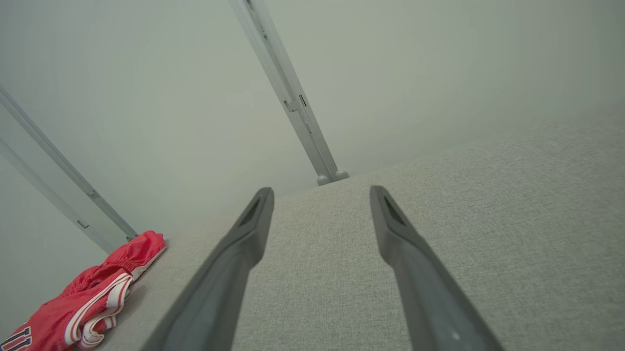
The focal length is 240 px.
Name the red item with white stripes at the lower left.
a piece of clothing, like a sports jersey
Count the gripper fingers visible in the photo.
two
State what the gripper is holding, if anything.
nothing
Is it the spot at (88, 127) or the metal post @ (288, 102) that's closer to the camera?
The metal post @ (288, 102).
